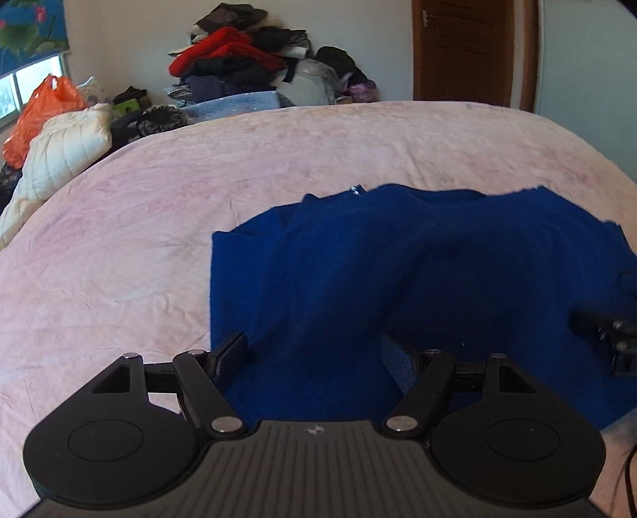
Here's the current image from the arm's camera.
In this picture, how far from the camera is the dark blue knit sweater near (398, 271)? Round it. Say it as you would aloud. seven inches
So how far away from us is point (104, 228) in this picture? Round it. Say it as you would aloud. thirteen inches
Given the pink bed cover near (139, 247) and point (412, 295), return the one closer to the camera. point (412, 295)
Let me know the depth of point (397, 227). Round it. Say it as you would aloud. eight inches
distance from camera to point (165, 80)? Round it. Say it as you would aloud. seventy-seven inches
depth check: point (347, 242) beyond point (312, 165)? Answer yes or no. no
